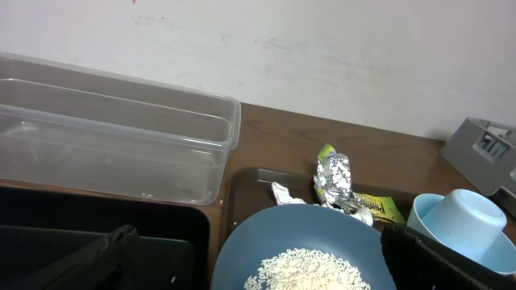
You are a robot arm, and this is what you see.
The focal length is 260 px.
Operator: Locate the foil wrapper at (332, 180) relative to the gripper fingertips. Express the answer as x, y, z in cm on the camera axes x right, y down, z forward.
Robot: (10.1, 1.4, 26.9)
